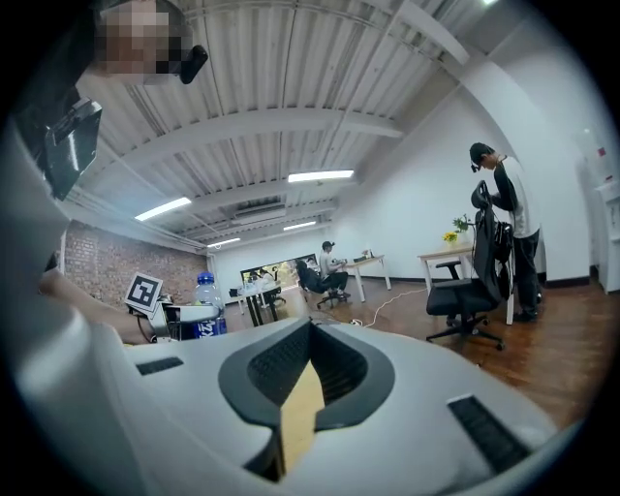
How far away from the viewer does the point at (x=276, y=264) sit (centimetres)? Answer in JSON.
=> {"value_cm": 524.7}
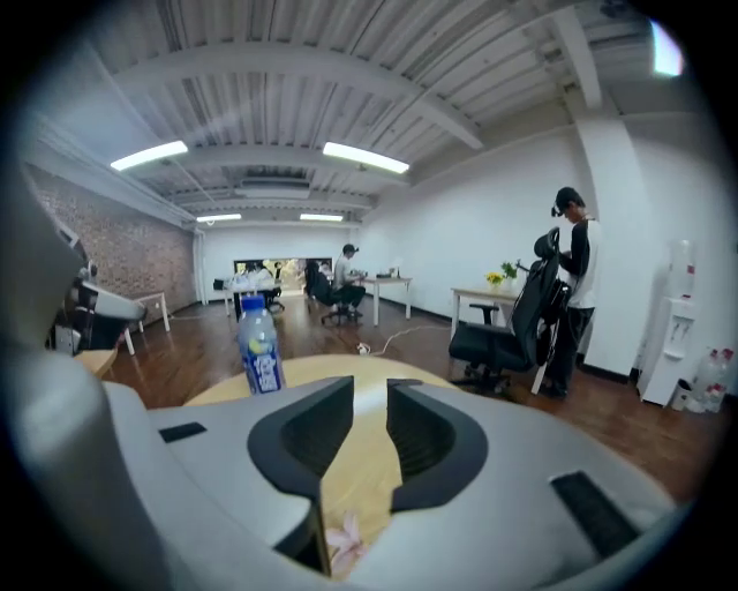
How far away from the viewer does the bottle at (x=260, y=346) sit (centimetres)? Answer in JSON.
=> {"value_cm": 27.2}
